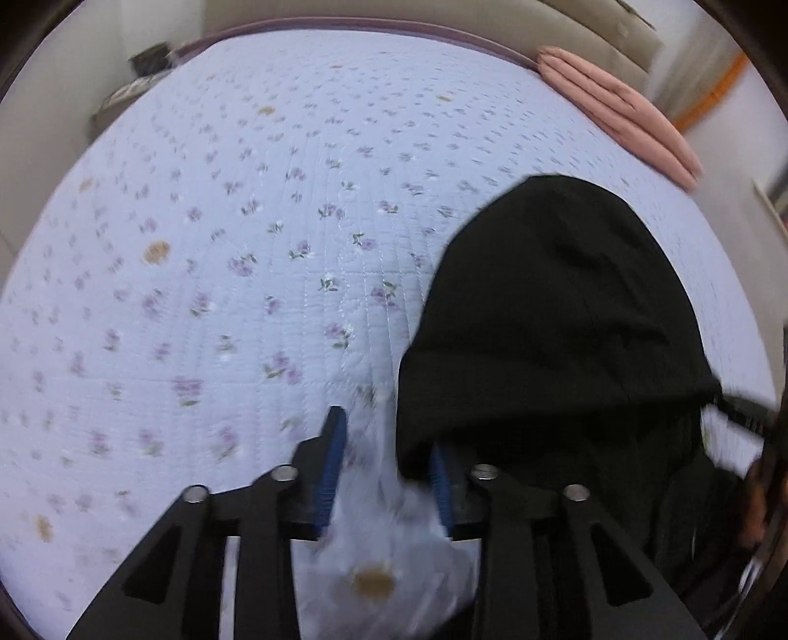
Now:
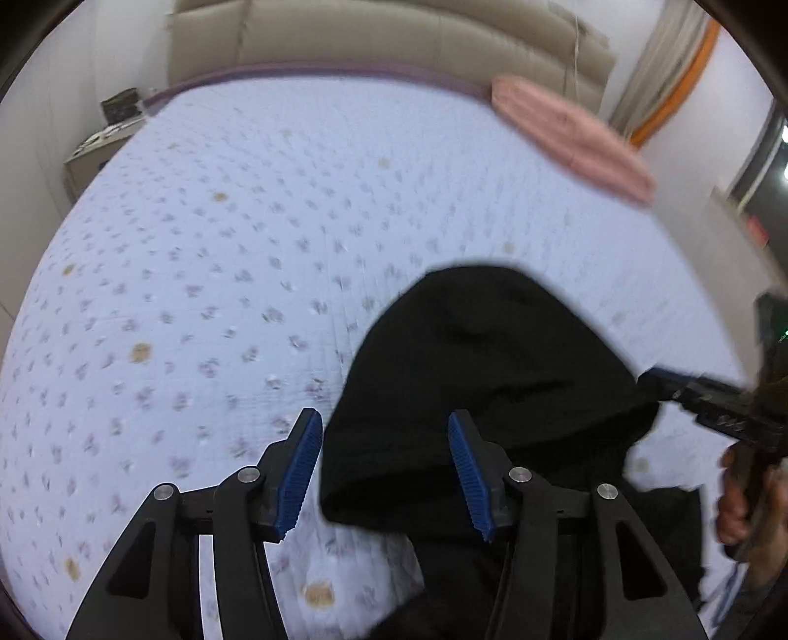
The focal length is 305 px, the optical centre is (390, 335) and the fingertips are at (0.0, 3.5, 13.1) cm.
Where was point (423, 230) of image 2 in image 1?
[493, 157]
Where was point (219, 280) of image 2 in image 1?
[262, 178]
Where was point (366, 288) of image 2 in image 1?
[440, 199]
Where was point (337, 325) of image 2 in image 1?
[409, 229]
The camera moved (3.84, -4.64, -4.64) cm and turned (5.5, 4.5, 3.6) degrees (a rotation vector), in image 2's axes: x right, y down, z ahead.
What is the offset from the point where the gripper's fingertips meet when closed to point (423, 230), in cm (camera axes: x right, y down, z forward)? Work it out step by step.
Same point in image 1: (493, 157)
Lens distortion: too large to triangulate
Depth ~ 34.4 cm
Right of the camera ~ 3.9 cm
Down from the camera ~ -12.4 cm
From the fingertips = (right, down, depth) - fingertips = (3.9, -12.4, 34.4) - (0.0, 3.5, 13.1) = (3.9, -15.9, 21.3) cm
If I closed now, would that point be between the fingertips? no
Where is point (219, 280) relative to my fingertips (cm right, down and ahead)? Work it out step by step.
Same point in image 1: (262, 178)
Lens distortion: too large to triangulate
Depth ~ 25.2 cm
Right of the camera ~ -16.1 cm
Down from the camera ~ -5.2 cm
From the fingertips = (right, down, depth) - fingertips = (-16.1, -5.2, 25.2) - (0.0, 3.5, 13.1) = (-16.1, -8.7, 12.1) cm
If I closed now, would that point be between the fingertips? no
